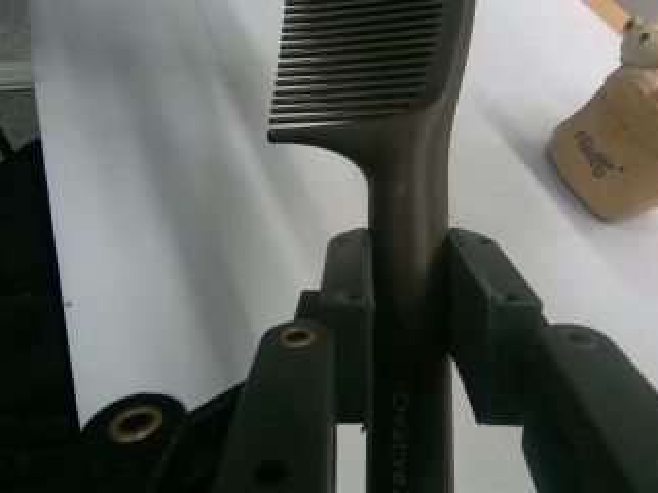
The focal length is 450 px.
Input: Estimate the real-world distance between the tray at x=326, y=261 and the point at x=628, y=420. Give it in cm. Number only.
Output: not in frame
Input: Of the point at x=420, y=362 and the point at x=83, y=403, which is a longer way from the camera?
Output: point at x=83, y=403
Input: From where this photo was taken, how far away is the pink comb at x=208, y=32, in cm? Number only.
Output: no pink comb in this image
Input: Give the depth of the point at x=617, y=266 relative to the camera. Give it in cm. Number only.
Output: 26.1
